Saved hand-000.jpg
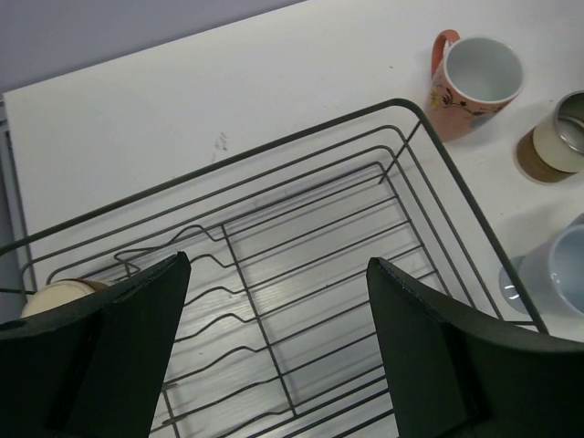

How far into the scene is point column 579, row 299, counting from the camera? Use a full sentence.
Point column 579, row 299 has a depth from the camera of 35 centimeters.
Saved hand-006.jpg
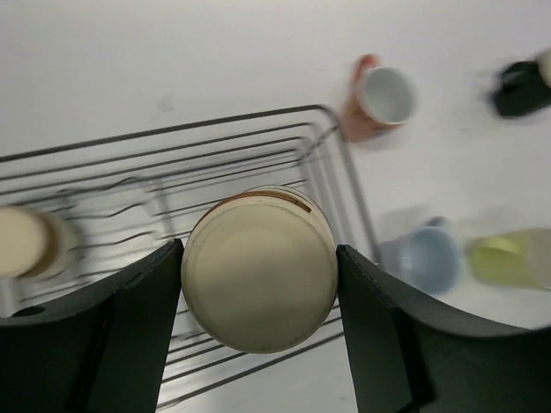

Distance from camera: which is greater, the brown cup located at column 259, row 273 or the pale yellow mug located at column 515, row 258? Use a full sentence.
Between the brown cup located at column 259, row 273 and the pale yellow mug located at column 515, row 258, the greater distance from the camera belongs to the pale yellow mug.
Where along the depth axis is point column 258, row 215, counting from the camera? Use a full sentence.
From the viewpoint of this photo, point column 258, row 215 is 13 centimeters away.
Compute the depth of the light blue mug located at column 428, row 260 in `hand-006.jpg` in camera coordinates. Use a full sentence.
The camera is separated from the light blue mug located at column 428, row 260 in `hand-006.jpg` by 47 centimeters.
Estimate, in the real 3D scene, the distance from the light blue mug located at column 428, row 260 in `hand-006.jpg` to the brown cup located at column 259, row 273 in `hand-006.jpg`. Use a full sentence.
Going straight from the light blue mug located at column 428, row 260 in `hand-006.jpg` to the brown cup located at column 259, row 273 in `hand-006.jpg` covers 40 centimeters.
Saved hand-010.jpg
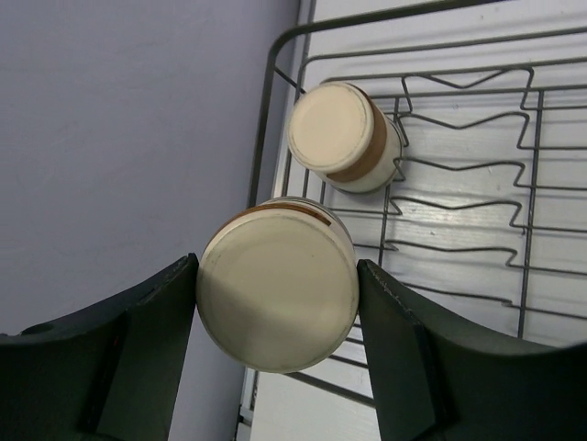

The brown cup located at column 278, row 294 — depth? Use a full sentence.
The brown cup located at column 278, row 294 lies at roughly 13 centimeters from the camera.
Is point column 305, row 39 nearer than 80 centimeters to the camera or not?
Yes.
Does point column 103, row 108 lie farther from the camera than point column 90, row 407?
Yes.
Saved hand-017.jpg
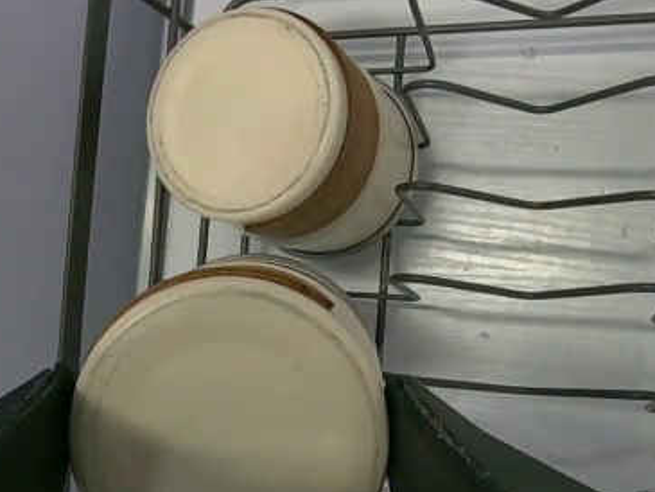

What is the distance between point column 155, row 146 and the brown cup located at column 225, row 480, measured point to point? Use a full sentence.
The Euclidean distance from point column 155, row 146 to the brown cup located at column 225, row 480 measures 13 centimeters.
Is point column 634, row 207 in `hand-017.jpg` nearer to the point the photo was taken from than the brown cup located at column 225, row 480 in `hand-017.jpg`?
No.
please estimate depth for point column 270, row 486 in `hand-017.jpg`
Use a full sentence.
The estimated depth of point column 270, row 486 in `hand-017.jpg` from the camera is 13 centimeters.
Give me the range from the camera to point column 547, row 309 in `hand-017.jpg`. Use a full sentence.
The distance from the camera to point column 547, row 309 in `hand-017.jpg` is 29 centimeters.
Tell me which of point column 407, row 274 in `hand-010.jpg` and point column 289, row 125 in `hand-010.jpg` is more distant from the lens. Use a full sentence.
Ranking point column 407, row 274 in `hand-010.jpg` and point column 289, row 125 in `hand-010.jpg` by depth, the farther comes out as point column 407, row 274 in `hand-010.jpg`.
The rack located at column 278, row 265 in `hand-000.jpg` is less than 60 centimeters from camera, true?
Yes.
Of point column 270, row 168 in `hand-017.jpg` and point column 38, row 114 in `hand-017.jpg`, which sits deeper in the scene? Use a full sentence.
Looking at point column 270, row 168 in `hand-017.jpg` and point column 38, row 114 in `hand-017.jpg`, the one further back is point column 38, row 114 in `hand-017.jpg`.
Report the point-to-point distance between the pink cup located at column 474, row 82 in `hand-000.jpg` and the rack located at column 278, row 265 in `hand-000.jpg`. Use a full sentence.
The Euclidean distance from the pink cup located at column 474, row 82 in `hand-000.jpg` to the rack located at column 278, row 265 in `hand-000.jpg` measures 30 centimeters.
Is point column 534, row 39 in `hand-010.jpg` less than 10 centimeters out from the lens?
No.
